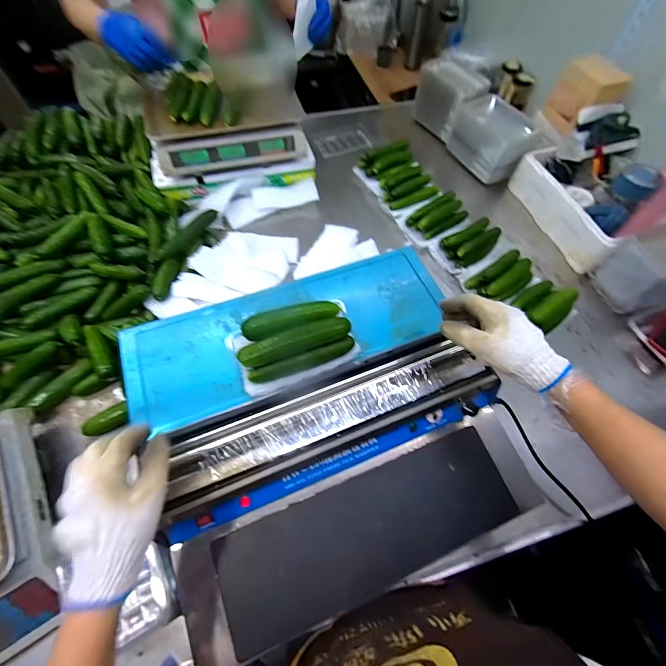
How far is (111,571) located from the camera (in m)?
0.261

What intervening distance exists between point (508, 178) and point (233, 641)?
1.139m

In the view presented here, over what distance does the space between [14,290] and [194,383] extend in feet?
1.608

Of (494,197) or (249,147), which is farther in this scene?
(494,197)

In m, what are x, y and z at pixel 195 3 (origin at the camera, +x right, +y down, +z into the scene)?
(-0.305, -0.729, 0.727)

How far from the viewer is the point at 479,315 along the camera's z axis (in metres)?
0.384

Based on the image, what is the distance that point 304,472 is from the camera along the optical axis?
44.2 centimetres

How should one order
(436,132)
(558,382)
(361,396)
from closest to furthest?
(558,382), (361,396), (436,132)

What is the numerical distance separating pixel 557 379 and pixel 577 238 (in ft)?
1.996

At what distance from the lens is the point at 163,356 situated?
0.460m

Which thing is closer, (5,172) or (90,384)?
(90,384)

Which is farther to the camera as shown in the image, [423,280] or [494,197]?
[494,197]

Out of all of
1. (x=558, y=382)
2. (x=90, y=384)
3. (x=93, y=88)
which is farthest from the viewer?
(x=93, y=88)

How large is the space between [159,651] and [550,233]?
111.6 cm

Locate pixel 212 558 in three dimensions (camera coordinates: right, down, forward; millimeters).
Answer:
(-149, 277, 404)

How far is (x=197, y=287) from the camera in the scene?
0.663 m

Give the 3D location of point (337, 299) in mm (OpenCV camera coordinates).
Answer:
(8, -53, 515)

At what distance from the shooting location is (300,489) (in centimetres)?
44.0

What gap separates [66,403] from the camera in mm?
586

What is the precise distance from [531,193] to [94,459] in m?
1.038

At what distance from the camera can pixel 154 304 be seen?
635 mm

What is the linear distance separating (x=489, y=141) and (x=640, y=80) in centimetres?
36.7

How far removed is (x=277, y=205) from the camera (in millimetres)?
824
